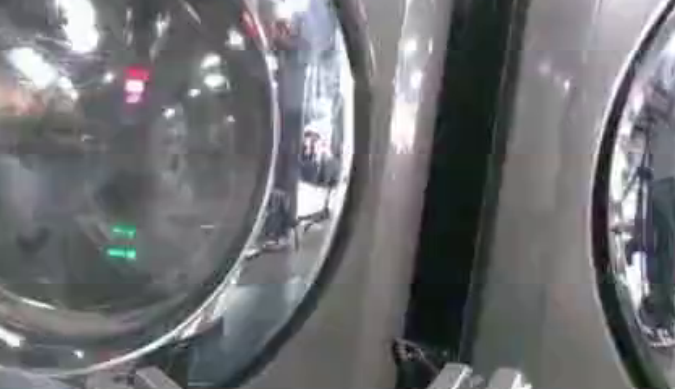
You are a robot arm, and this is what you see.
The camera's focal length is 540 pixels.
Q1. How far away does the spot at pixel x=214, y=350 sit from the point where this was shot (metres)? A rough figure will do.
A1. That's 0.50 m.

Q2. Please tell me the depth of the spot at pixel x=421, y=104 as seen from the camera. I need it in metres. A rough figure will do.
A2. That's 0.54 m.

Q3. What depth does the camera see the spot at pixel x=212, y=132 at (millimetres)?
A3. Maybe 540 mm.

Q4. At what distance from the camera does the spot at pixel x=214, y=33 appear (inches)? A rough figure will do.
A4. 20 in.

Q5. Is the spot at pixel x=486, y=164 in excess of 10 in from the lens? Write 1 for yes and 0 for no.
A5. 1

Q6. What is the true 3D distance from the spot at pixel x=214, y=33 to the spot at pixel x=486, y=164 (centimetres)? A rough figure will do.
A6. Straight line: 29 cm.

